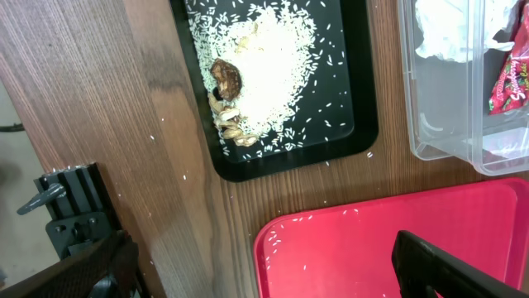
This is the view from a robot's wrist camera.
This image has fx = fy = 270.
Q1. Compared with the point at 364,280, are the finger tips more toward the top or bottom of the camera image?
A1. top

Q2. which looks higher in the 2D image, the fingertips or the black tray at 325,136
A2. the black tray at 325,136

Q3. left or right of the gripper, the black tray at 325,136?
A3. right

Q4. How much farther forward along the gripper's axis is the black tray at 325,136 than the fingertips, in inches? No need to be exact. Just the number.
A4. 9

